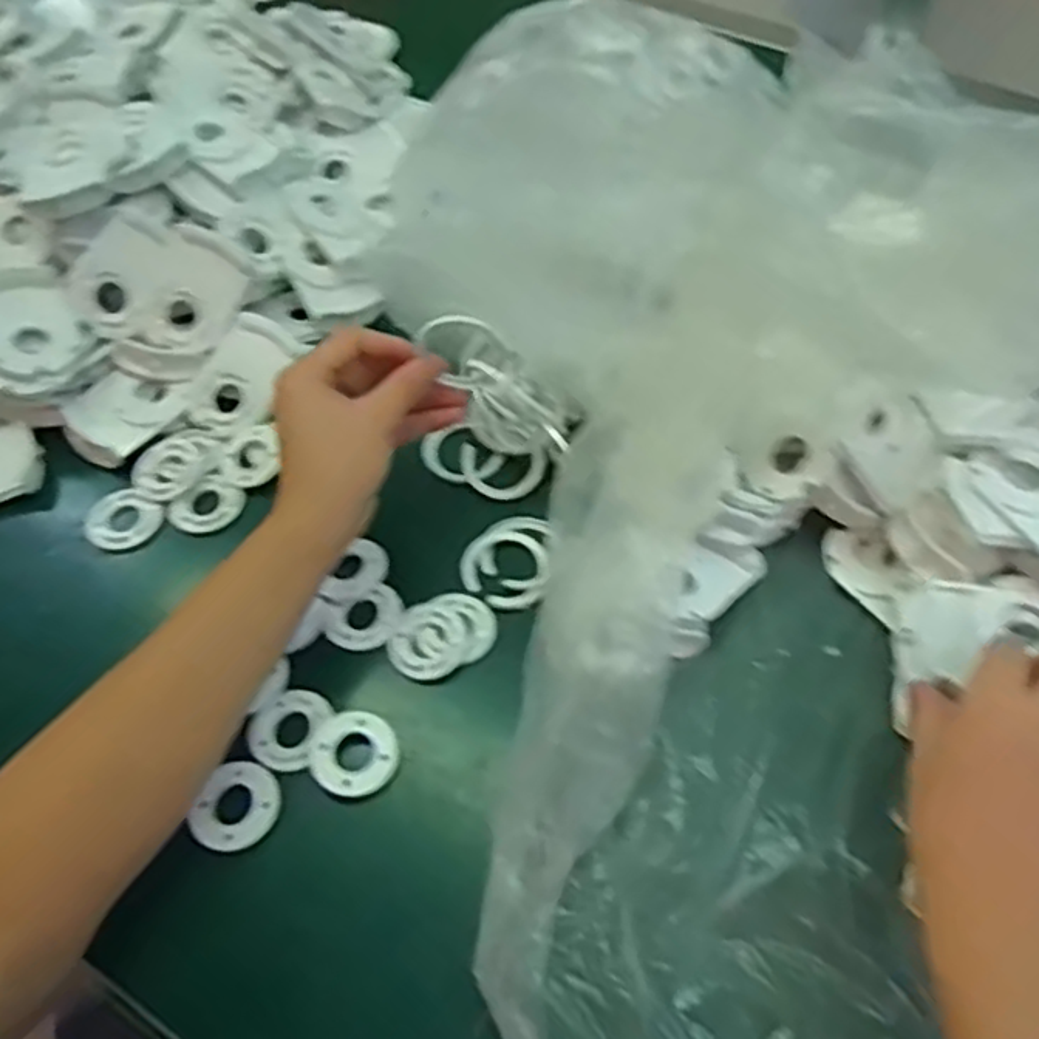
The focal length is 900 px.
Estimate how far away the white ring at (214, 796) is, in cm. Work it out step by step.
Edges: (262, 766), (210, 851)
Physical size ≈ 5.1 cm
Size in the image = √((262 - 210)² + (851 - 766)²) = 100 px
Distance from the camera = focal length · physical size / size in the image = 900 · 5.1 / 100 = 45.9 cm
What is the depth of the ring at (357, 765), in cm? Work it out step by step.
Edges: (307, 754), (400, 754)
Physical size ≈ 4.9 cm
Size in the image = 400 - 307 = 93 px
Distance from the camera = focal length · physical size / size in the image = 900 · 4.9 / 93 = 47.4 cm
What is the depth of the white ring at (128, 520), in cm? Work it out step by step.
Edges: (83, 521), (164, 521)
Physical size ≈ 5.1 cm
Size in the image = 164 - 83 = 81 px
Distance from the camera = focal length · physical size / size in the image = 900 · 5.1 / 81 = 56.7 cm
